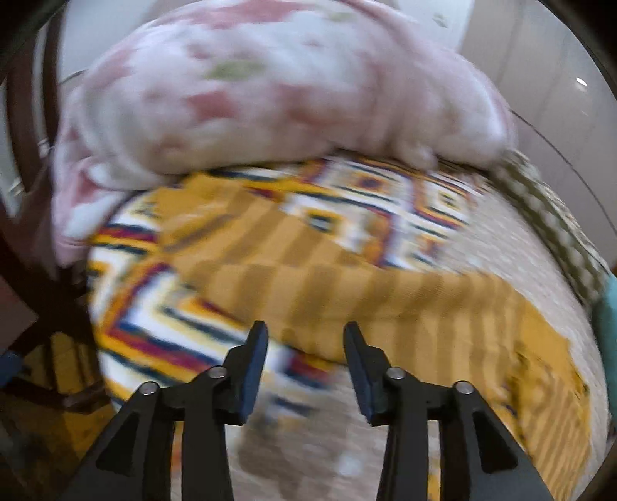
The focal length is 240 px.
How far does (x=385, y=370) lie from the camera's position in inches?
3.03

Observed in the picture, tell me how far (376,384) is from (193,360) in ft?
0.391

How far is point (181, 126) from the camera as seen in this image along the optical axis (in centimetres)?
18.4

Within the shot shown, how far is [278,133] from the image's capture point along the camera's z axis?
0.241 m

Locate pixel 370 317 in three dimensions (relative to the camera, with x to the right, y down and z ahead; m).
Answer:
(0.043, 0.034, 0.147)

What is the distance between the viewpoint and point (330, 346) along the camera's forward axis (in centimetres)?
14.4

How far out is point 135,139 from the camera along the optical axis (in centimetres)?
16.9

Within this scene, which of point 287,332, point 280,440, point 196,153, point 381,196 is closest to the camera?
point 280,440

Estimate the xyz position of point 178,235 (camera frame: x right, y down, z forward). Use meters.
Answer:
(-0.110, -0.026, 0.184)

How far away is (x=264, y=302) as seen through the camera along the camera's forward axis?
15.6 centimetres

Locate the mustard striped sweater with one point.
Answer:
(385, 305)

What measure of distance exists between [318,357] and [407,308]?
0.067m

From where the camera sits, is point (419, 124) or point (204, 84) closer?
point (204, 84)

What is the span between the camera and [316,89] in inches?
8.06

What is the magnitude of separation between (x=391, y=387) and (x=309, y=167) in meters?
0.267

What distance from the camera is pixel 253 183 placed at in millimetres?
247

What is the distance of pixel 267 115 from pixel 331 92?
78mm
